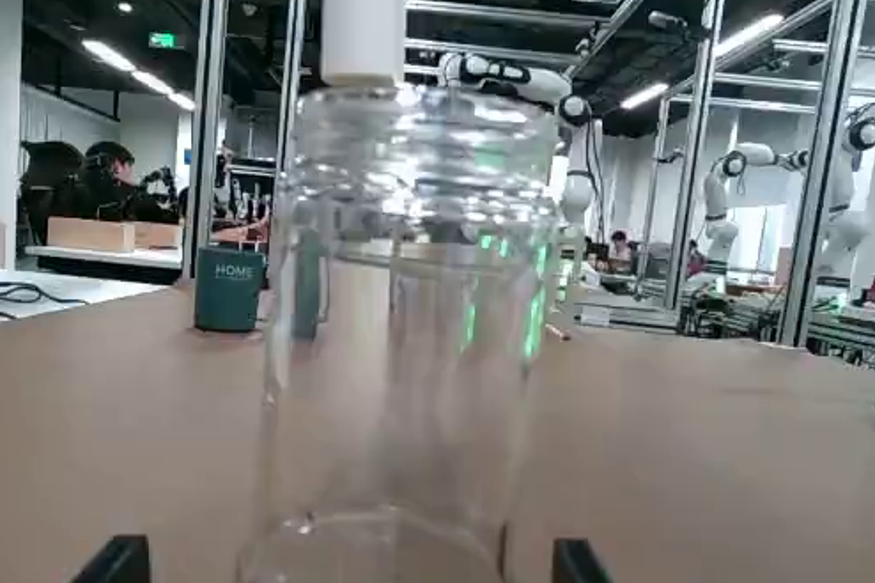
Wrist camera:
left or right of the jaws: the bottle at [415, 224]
Right.
